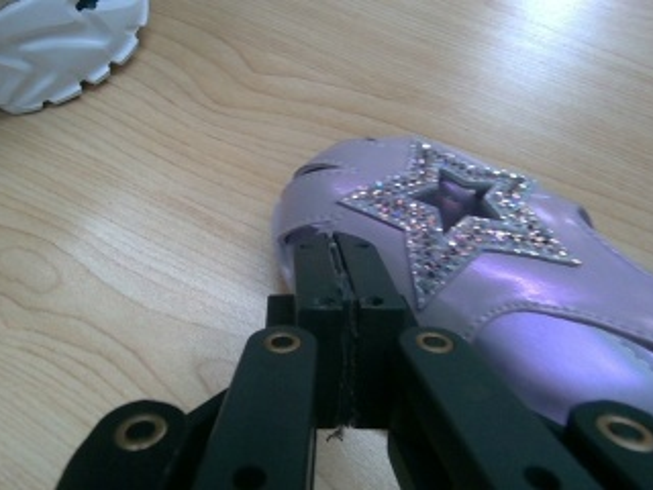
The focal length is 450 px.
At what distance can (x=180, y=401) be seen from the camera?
4.83 inches

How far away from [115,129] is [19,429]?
0.365 feet

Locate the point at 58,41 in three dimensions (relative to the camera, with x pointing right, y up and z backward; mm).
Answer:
(-101, 77, -158)

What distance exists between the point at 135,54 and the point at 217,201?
0.09m

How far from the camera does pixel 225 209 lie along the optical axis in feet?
0.51

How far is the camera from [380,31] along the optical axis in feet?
0.71

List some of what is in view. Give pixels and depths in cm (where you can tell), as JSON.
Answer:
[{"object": "rhinestone star", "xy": [484, 237]}, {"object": "pale wooden counter", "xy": [115, 235], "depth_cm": 14.7}]

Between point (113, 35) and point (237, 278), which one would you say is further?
point (113, 35)

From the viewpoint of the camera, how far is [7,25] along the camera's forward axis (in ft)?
0.47

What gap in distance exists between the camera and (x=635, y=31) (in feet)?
0.76

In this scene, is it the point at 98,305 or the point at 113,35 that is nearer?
the point at 98,305

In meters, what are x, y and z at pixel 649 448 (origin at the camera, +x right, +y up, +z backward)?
(0.038, -0.024, -0.055)

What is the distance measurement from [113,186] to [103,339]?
5.8cm

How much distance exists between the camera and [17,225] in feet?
0.47

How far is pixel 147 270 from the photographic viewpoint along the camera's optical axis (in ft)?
0.46

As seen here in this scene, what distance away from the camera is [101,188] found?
0.15m

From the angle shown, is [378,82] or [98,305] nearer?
[98,305]
